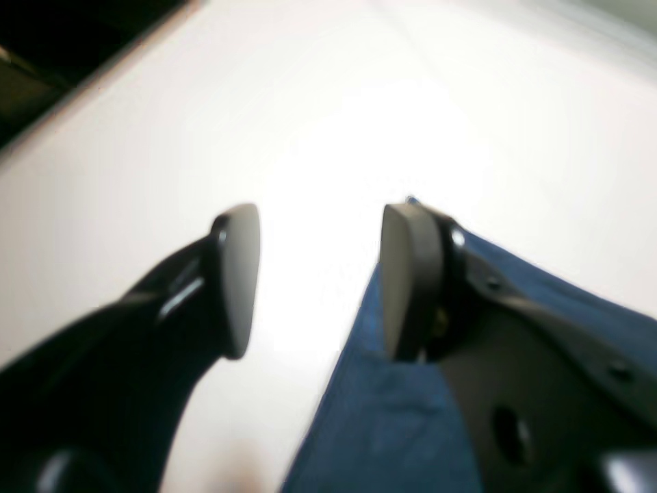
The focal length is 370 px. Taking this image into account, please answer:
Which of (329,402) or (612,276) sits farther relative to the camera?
(612,276)

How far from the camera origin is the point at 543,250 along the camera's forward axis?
12.27 inches

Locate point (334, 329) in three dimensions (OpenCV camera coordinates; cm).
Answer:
(0.4, 5.7, 25.2)

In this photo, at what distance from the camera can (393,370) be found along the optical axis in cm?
24.6

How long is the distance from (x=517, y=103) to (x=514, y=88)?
0.94 inches

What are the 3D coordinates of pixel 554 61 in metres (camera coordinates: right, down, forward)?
(0.272, -0.222, 0.449)

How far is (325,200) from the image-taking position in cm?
30.1

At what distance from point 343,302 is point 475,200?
155mm

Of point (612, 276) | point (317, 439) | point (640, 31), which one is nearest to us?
point (317, 439)

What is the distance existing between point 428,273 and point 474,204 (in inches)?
10.36

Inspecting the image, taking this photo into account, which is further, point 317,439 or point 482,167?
point 482,167

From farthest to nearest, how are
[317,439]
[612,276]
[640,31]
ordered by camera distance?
1. [640,31]
2. [612,276]
3. [317,439]

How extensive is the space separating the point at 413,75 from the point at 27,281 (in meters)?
0.386

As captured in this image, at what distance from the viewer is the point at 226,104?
33.8 centimetres

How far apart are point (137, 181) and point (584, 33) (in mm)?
574

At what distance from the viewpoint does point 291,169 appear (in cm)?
31.2

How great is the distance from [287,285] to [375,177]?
12.5cm

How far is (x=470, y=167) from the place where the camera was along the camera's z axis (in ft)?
1.127

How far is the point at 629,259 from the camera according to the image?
323 millimetres

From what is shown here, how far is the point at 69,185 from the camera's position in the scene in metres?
0.274

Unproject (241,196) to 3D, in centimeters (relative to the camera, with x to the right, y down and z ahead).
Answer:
(-6.9, -3.9, 29.2)

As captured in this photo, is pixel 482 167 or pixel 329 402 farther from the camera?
pixel 482 167

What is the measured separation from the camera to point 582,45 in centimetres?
47.5
